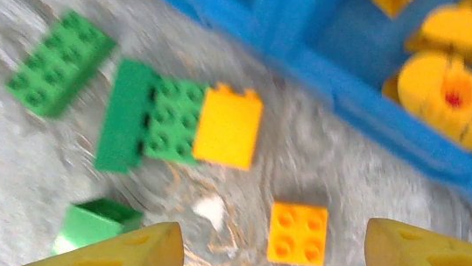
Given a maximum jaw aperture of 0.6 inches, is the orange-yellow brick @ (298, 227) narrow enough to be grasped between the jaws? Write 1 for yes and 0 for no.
0

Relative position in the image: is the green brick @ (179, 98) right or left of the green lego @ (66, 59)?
Right

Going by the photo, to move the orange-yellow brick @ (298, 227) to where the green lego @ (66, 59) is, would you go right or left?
Left

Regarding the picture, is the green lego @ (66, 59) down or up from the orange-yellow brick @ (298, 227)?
Up

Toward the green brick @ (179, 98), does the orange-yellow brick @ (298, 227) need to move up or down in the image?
Up

